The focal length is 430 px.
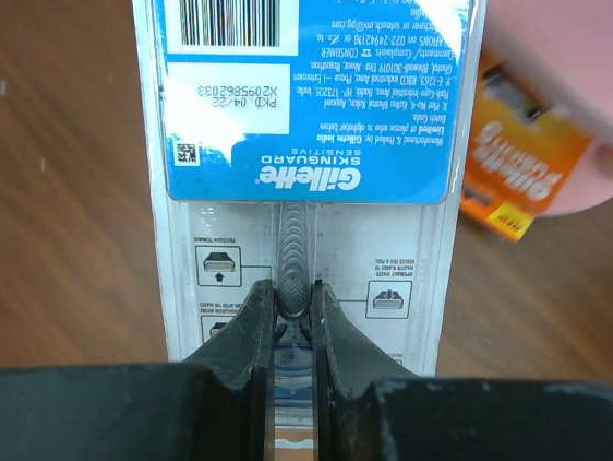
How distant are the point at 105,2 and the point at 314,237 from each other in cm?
39.2

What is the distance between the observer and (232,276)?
153 millimetres

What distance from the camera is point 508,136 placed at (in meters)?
0.31

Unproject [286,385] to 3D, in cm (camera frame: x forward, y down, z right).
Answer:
(14.0, 5.1, -0.7)

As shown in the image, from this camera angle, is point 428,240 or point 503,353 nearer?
point 428,240

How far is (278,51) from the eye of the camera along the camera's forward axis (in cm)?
10.9

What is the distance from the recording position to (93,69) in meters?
0.40

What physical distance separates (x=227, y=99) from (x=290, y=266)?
0.05m

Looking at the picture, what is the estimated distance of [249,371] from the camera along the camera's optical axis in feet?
0.24

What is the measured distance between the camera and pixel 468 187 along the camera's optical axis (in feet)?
1.05

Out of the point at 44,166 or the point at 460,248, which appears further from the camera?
the point at 44,166

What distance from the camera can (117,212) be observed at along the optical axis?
1.265 ft

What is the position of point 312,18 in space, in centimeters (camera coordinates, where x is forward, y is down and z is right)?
(10.6, -5.2, 0.1)

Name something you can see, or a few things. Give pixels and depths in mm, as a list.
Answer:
- Gillette SkinGuard blister card [307,91]: 113 mm

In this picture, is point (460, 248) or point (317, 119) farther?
point (460, 248)

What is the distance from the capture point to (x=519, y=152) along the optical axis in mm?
312

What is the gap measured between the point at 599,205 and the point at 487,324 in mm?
135

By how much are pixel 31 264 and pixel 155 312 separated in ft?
0.42
